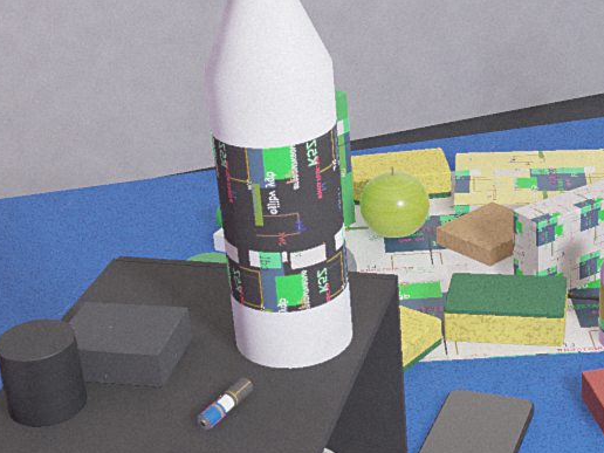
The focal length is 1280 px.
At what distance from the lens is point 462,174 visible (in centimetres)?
153.2

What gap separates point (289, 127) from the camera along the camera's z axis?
736 millimetres

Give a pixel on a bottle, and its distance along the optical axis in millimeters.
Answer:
(275, 148), 740 millimeters

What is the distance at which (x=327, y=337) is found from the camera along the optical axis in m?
0.805

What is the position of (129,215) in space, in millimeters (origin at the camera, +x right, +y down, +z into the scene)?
(-208, -13, 1544)

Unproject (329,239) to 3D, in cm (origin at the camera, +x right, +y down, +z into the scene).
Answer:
(1.7, 0.8, 78.0)

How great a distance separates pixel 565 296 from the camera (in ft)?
4.006

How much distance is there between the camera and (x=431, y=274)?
135.1 cm

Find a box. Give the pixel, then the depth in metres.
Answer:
(589,220), 1.277 metres

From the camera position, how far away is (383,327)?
3.012 ft

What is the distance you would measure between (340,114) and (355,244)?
0.145 metres

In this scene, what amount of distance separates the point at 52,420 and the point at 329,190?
21.7 cm

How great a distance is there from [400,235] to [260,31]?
2.342 feet

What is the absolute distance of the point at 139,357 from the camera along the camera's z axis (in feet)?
2.592

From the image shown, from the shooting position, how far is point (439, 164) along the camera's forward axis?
59.91 inches
